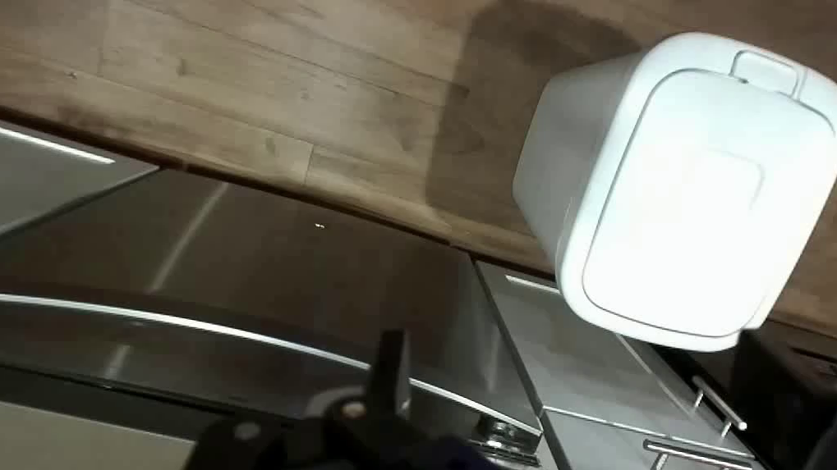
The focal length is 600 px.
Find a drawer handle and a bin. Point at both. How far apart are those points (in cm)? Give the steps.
Drawer handle: at (697, 456), depth ~ 78.9 cm
Bin: at (569, 152), depth ~ 90.4 cm
Difference across the image ~ 45.0 cm
Depth difference = 90.4 - 78.9 = 11.5 cm
Total distance = sqrt(difference across the image**2 + depth difference**2) = sqrt(45.0**2 + 11.5**2) = 46.4 cm
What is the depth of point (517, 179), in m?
1.300
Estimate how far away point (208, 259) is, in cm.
77.5
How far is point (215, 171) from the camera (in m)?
1.260
